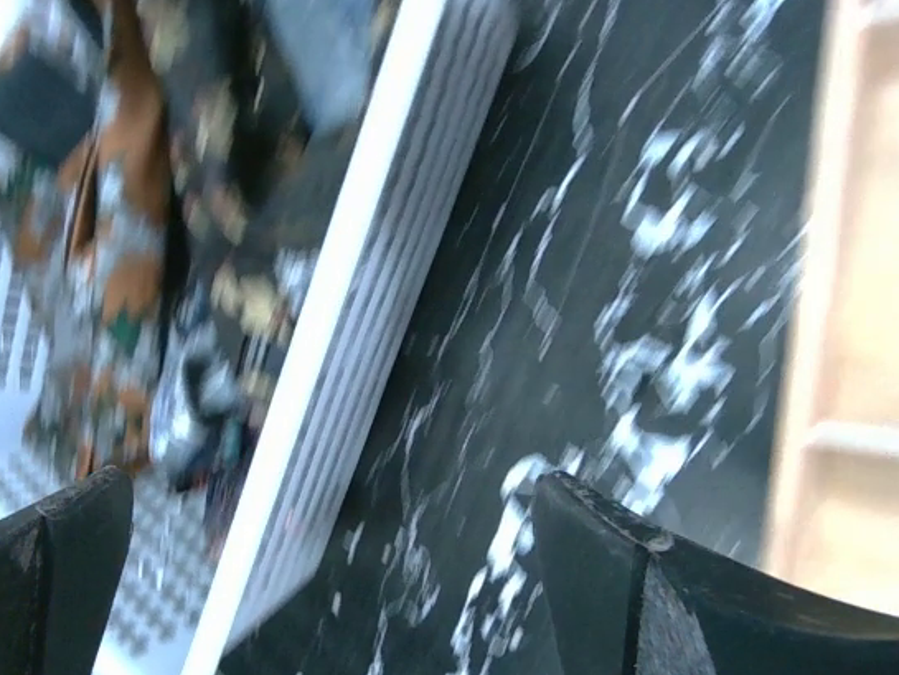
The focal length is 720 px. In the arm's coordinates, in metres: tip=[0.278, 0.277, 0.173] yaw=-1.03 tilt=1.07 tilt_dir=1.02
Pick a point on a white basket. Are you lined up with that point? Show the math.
White basket: at (459, 42)
Where the gripper would land if it went straight down: (606, 450)
Error right in the picture ≈ -0.024 m
Error up in the picture ≈ 0.140 m
Picture right, in the arm's axes = (cos(yaw), sin(yaw)) = (cos(-1.03), sin(-1.03)) = (0.515, -0.857)
Picture up, in the arm's axes = (-sin(yaw), cos(yaw)) = (0.857, 0.515)
Move = error right · picture right + error up · picture up = -0.024 · (0.515, -0.857) + 0.140 · (0.857, 0.515) = (0.108, 0.093) m
New position = tip + move = (0.278, 0.277) + (0.108, 0.093) = (0.386, 0.370) m
Length of the move = √(0.108² + 0.093²) = 0.143 m
Lined up (within 0.02 m)? 0.143 ≥ 0.02, so no
